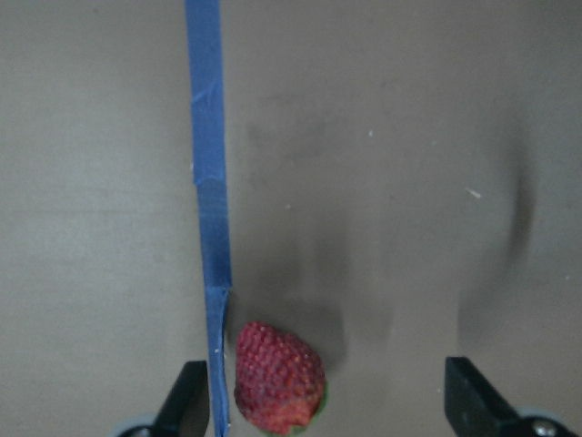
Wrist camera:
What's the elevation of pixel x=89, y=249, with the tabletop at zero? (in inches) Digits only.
0.0
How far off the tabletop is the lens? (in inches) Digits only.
5.4
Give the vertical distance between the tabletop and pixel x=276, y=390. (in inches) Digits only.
0.9
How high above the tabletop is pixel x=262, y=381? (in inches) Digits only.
0.8
